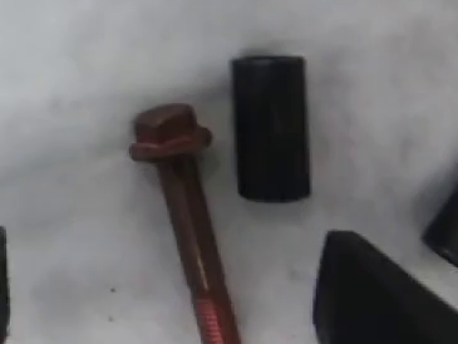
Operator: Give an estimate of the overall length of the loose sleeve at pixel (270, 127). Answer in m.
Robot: 0.035
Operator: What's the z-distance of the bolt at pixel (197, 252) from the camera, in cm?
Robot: 15.0
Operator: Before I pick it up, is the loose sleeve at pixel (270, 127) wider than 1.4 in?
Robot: No
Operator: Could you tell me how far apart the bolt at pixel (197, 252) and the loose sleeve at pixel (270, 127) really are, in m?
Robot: 0.035
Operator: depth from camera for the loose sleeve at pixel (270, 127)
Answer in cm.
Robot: 14.5
